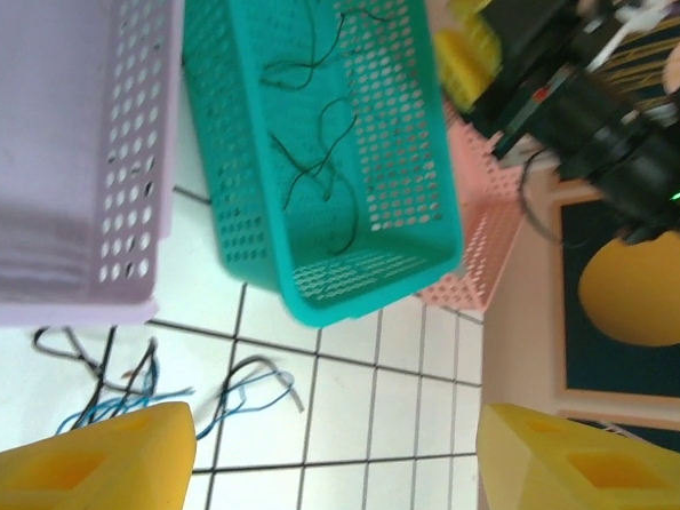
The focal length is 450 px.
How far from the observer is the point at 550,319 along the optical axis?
0.743 meters

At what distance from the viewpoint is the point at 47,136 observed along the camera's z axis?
26.8 cm

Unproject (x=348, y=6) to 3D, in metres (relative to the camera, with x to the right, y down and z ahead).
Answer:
(0.009, -0.268, 0.486)

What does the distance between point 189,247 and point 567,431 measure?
30.7cm

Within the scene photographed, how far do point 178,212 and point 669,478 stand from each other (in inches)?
12.85

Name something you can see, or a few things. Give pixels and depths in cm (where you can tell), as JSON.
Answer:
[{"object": "lavender basket", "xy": [138, 154], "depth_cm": 25.9}, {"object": "teal basket", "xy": [344, 280], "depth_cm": 36.7}, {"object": "black cables", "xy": [325, 156]}]

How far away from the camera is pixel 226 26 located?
10.56 inches

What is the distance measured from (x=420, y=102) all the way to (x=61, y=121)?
0.325 meters

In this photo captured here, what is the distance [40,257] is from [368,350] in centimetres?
33.6

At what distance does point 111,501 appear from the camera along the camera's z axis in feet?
0.201

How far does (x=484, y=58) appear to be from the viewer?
0.990 feet

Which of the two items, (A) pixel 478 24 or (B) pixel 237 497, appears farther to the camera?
(B) pixel 237 497

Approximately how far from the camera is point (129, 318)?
218mm

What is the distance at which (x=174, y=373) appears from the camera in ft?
1.051

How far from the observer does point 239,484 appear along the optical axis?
35.3cm

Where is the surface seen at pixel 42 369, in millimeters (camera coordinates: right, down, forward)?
(-173, 67, 257)

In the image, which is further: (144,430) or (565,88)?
(565,88)
